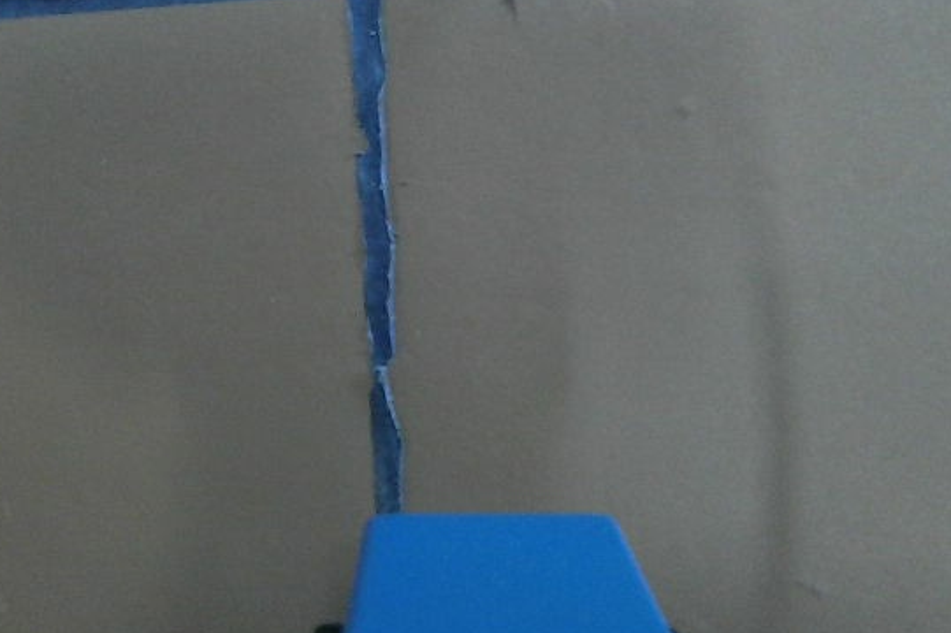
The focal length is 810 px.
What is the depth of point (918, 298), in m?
0.202
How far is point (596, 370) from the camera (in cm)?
21.1
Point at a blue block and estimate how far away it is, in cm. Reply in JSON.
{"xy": [449, 582], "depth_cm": 13.2}
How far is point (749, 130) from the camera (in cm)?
20.5
